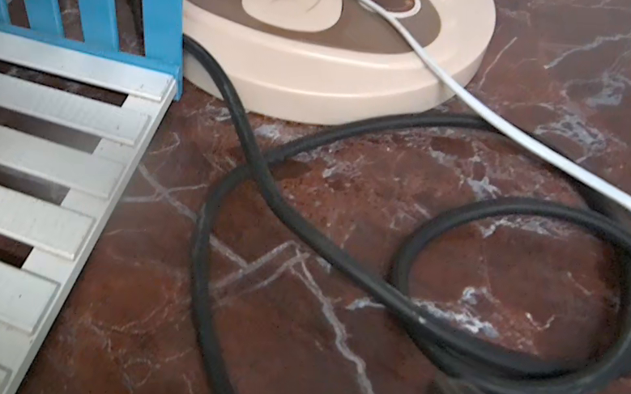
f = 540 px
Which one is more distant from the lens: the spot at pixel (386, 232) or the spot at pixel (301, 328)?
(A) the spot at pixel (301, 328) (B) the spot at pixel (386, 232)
(B) the spot at pixel (386, 232)
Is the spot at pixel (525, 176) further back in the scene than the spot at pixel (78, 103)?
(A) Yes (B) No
(A) Yes
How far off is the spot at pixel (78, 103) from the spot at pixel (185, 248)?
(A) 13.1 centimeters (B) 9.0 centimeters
(B) 9.0 centimeters
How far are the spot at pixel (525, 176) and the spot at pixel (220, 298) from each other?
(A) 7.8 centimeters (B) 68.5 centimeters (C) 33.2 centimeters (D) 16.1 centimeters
(D) 16.1 centimeters
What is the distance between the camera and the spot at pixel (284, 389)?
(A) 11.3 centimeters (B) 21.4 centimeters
(B) 21.4 centimeters
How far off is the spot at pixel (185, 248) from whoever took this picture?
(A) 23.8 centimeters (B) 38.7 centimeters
(A) 23.8 centimeters
